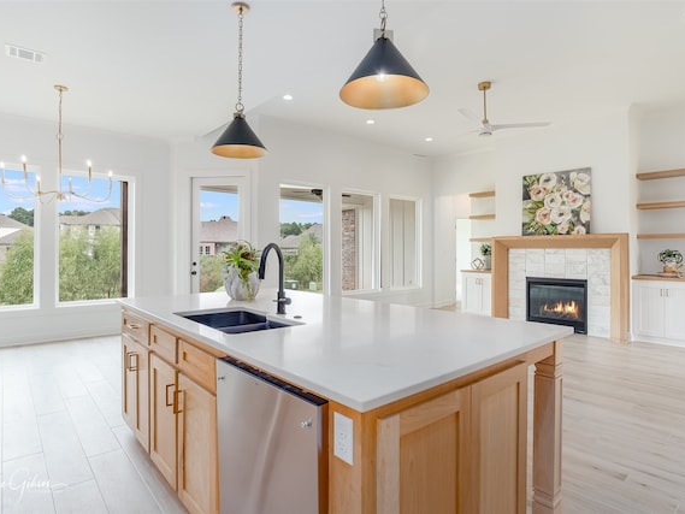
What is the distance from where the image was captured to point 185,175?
5.75m

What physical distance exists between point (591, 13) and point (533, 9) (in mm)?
512

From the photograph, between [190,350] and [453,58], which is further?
[453,58]

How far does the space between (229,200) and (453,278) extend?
5092 mm

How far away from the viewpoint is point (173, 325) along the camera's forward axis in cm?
180

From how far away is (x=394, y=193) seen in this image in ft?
24.7

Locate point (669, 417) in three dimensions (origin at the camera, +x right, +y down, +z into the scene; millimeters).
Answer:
(2366, 1159, 2956)

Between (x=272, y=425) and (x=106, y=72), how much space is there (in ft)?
12.5

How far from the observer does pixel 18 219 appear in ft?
16.6

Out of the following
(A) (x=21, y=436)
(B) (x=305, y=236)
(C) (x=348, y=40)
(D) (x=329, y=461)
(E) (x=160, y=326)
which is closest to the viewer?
(D) (x=329, y=461)

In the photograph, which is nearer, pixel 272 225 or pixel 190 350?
pixel 190 350

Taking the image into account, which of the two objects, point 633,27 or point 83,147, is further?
point 83,147

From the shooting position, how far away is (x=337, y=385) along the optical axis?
104 cm

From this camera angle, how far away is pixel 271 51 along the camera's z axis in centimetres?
327

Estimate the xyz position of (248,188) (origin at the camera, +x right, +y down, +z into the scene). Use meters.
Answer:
(-1.33, -0.97, 5.62)

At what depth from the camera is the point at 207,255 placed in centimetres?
584

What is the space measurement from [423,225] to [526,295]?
8.23 feet

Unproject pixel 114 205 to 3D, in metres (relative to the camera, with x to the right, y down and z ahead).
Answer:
(-3.33, -0.76, 5.76)

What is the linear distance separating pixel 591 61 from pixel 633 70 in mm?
620

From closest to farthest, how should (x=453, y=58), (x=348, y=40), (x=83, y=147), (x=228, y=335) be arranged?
1. (x=228, y=335)
2. (x=348, y=40)
3. (x=453, y=58)
4. (x=83, y=147)

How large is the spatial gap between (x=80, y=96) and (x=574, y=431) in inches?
213

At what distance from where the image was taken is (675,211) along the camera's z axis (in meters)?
5.63

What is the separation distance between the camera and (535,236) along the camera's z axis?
6094 millimetres
